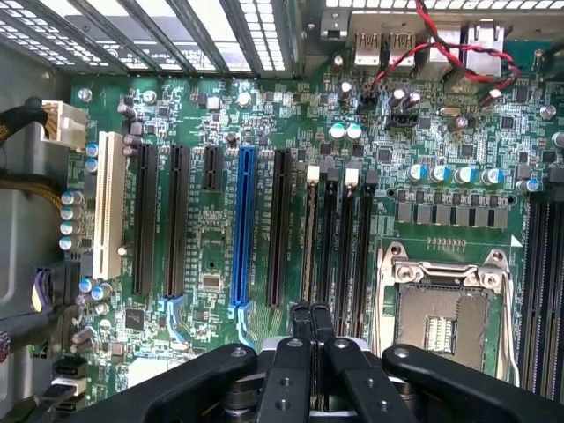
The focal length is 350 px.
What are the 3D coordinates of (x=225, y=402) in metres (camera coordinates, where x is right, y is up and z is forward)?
(-0.016, -0.052, 0.096)

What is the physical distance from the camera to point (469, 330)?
195mm

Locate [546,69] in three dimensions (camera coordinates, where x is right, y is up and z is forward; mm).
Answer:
(145, 80, 187)

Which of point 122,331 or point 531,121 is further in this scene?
point 122,331

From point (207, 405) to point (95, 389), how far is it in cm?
17.0

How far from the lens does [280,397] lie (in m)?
0.077

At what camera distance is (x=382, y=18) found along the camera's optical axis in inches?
6.56

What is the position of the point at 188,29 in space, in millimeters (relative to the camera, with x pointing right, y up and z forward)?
(-41, 83, 153)

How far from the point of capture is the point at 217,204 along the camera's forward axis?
0.684ft

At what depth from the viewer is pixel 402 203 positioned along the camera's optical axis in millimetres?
195

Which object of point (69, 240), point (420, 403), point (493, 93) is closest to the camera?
point (420, 403)

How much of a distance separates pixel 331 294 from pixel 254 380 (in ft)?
0.357

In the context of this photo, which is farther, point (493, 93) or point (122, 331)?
point (122, 331)

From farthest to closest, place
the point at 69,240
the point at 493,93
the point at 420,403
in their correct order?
the point at 69,240 → the point at 493,93 → the point at 420,403

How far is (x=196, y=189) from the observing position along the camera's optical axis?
0.209 m

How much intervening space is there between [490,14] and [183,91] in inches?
6.47

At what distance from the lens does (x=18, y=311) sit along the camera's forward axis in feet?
0.636

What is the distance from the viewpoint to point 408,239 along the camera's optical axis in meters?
0.198

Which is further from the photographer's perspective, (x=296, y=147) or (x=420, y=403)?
(x=296, y=147)

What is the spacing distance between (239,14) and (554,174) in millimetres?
181

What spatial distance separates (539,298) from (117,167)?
0.251 meters

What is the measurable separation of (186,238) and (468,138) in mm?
174

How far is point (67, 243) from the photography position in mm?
208
